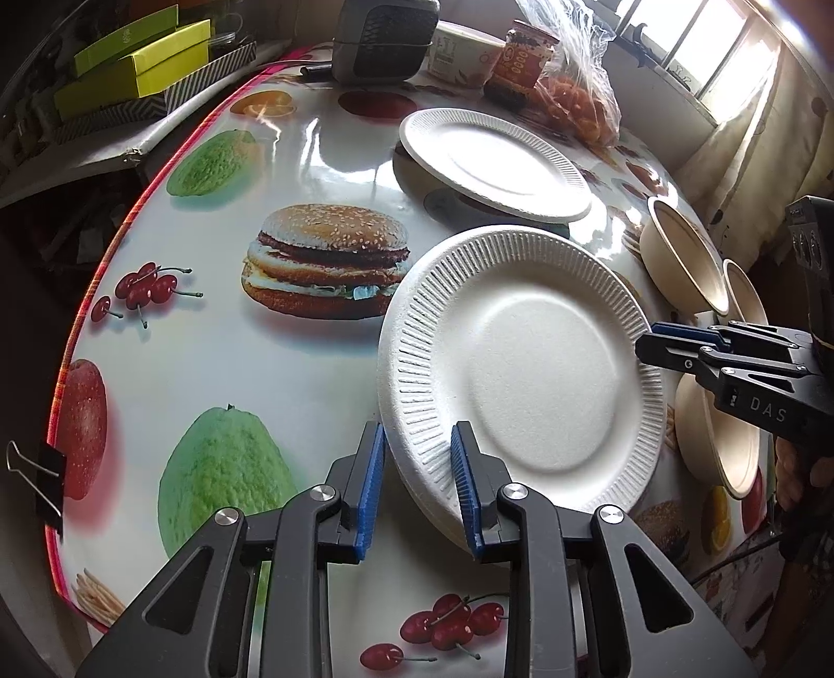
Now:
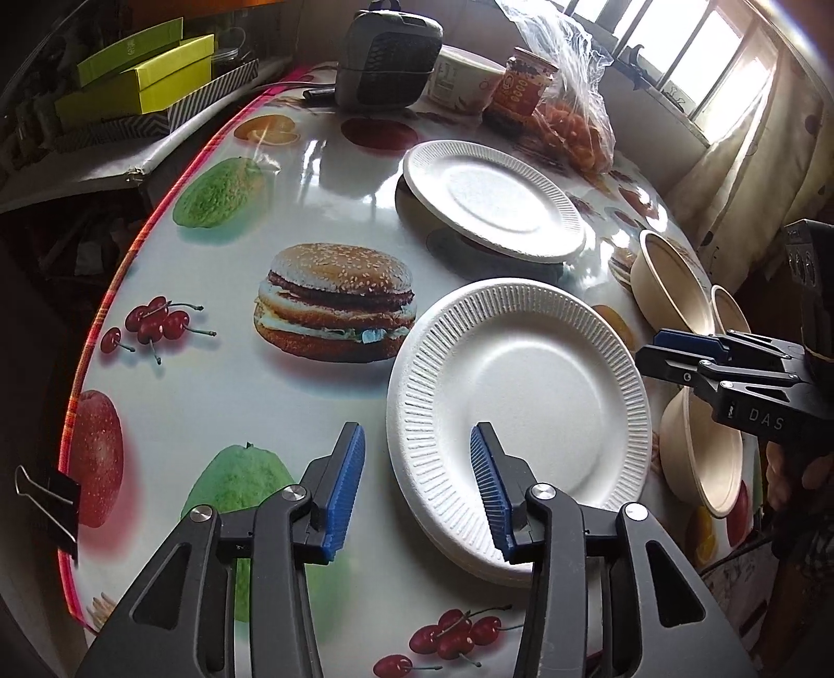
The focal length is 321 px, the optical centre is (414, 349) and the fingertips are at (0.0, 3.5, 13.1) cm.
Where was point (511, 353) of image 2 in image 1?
[516, 306]
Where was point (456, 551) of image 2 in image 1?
[454, 527]
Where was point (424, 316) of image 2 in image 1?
[416, 265]
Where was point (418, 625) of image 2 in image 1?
[410, 610]
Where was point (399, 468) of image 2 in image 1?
[393, 437]
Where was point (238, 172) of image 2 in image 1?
[233, 143]
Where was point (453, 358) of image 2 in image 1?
[452, 309]
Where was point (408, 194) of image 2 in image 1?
[406, 158]
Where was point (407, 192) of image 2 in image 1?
[405, 155]
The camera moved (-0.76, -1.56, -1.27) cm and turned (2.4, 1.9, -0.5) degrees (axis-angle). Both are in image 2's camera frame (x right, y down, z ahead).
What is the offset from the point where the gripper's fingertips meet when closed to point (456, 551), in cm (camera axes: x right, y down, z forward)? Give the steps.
Same point in image 1: (454, 527)
Lens distortion: too large to triangulate
Estimated depth ≈ 12.5 cm
Right of the camera ≈ 1.9 cm
Down from the camera ≈ 9.2 cm
From the fingertips = (right, down, depth) − fingertips = (1.9, 9.2, 12.5) − (0.0, 3.5, 13.1) = (1.9, 5.7, -0.6) cm
Between the fingers? no
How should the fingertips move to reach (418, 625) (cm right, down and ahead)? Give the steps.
Same point in image 1: (410, 610)
Lens distortion: too large to triangulate
Estimated depth ≈ 11.4 cm
Right of the camera ≈ 0.2 cm
Down from the camera ≈ 13.5 cm
From the fingertips = (right, down, depth) − fingertips = (0.2, 13.5, 11.4) − (0.0, 3.5, 13.1) = (0.2, 10.0, -1.7) cm
Between the fingers? no
